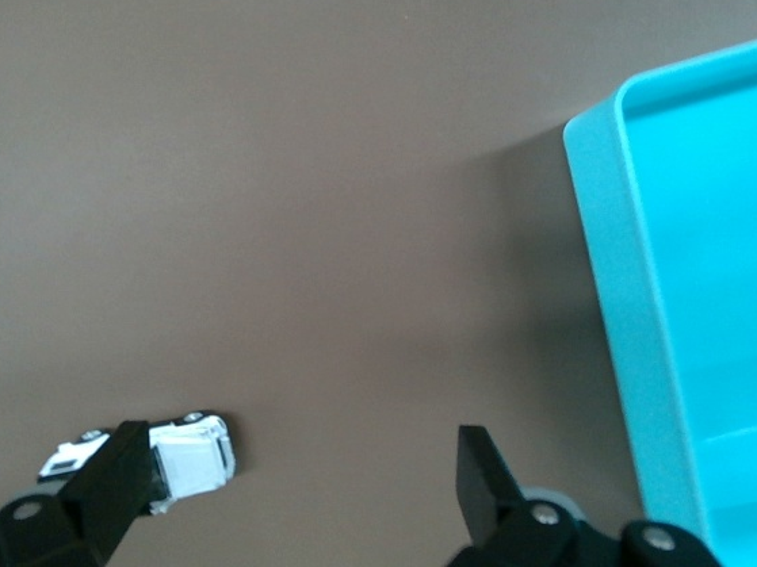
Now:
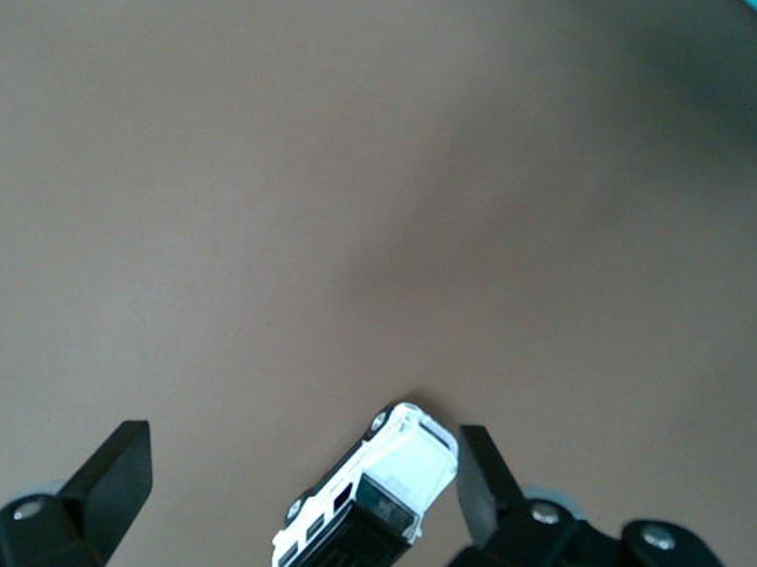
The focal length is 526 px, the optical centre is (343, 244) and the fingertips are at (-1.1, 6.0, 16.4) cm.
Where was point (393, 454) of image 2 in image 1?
[184, 445]
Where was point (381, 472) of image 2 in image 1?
[167, 452]
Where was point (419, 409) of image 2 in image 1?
[225, 428]
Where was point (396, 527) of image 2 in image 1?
[150, 494]
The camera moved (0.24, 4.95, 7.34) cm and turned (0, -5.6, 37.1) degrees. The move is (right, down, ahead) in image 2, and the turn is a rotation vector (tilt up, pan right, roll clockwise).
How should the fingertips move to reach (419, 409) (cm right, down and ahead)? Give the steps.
Match in image 1: (225, 428)
Lens distortion: small
With the camera's turn undone = (225, 428) rotated by (0, 5.6, -37.1) degrees = (408, 445)
Shift in y = 445 − 409 = 36 px
Pixels from centre = 445 − 244 = 201 px
Depth = (focal length × move down − pixels from centre × move ahead) ÷ shift = (526 × 4.95 − 201 × 7.34) ÷ 36 = (2603.7 − 1475.34) ÷ 36 = 1128.36 ÷ 36 = 31.3 cm
Right of the camera = (x − centre x) × depth ÷ focal length = (419 − 343) × 31.3 ÷ 526 = 4.5 cm
Down from the camera = (y − centre y) × depth ÷ focal length = (409 − 244) × 31.3 ÷ 526 = 9.8 cm
Offset = (right, down, depth) − fingertips = (4.5, 9.8, 31.3) − (-1.1, 6.0, 16.4) = (5.6, 3.8, 14.9) cm
Between the fingers? no
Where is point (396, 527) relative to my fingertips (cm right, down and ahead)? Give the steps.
Match in image 1: (150, 494)
Lens distortion: small, but the parallax is too slight for a reliable depth
Depth ≈ 28.0 cm
Right of the camera = (x − centre x) × depth ÷ focal length = (396 − 343) × 28.0 ÷ 526 = 2.8 cm
Down from the camera = (y − centre y) × depth ÷ focal length = (527 − 244) × 28.0 ÷ 526 = 15.1 cm
Offset = (right, down, depth) − fingertips = (2.8, 15.1, 28.0) − (-1.1, 6.0, 16.4) = (3.9, 9.1, 11.6) cm
Between the fingers? no
